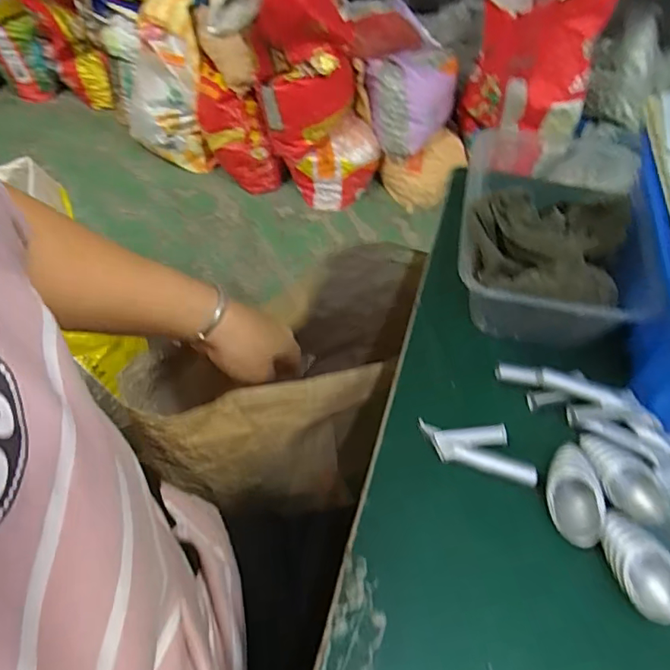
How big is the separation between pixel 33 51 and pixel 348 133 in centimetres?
156.4

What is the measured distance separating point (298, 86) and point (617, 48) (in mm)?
886

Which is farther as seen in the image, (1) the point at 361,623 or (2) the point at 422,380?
(2) the point at 422,380

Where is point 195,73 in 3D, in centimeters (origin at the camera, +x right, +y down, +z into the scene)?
(-44.6, -83.7, 161.0)

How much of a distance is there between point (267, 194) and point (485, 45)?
72.9cm

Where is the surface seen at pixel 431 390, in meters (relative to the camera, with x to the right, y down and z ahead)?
(0.065, 0.038, 0.340)

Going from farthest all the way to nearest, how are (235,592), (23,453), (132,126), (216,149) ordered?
1. (132,126)
2. (216,149)
3. (235,592)
4. (23,453)

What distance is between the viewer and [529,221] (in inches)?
10.94

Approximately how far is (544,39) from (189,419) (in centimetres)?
119.8

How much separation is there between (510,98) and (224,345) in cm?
119.0

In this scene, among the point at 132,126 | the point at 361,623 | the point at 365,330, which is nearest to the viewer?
the point at 361,623

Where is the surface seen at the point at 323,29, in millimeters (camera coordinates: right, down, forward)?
(-29, -762, 1254)

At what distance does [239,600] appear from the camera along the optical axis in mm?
329

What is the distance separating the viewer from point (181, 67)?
5.383ft

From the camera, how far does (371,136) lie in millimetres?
1490

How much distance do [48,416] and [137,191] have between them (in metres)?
1.735

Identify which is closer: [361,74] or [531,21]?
[531,21]

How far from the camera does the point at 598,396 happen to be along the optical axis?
282mm

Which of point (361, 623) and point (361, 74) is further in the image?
point (361, 74)

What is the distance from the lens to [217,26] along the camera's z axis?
51.92 inches

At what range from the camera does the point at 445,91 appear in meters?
1.327

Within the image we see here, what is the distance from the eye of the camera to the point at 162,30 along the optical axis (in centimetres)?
159.3

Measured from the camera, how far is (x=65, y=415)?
0.166 meters
